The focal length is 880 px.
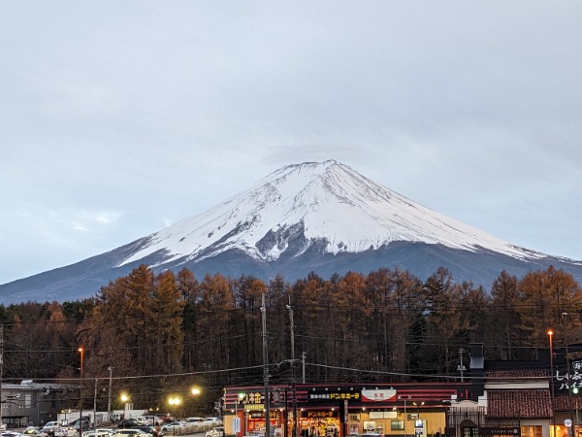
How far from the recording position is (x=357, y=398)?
6698 cm

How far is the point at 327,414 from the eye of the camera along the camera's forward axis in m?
68.8

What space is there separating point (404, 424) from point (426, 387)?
3402 millimetres

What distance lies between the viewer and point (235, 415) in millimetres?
73305

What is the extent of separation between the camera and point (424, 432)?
199 feet

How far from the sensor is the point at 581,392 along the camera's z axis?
59.5 metres

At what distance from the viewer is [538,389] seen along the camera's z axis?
2391 inches

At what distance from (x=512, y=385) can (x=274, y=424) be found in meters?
19.8

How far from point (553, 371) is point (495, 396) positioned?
442cm

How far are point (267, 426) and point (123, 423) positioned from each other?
114 feet

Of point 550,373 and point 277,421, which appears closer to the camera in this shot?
point 550,373

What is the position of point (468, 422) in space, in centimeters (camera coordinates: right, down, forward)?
(1218, 1405, 6016)

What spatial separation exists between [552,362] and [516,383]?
183 inches

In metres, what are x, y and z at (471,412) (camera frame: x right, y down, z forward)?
(12.67, 13.55, 61.23)

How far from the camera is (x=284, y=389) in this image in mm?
69137

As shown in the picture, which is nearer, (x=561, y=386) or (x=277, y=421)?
(x=561, y=386)

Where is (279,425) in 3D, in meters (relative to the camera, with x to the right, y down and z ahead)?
(-0.88, 16.43, 69.97)

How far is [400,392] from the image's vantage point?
65.9m

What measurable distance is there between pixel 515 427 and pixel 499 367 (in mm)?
6406

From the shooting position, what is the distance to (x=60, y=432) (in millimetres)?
78494
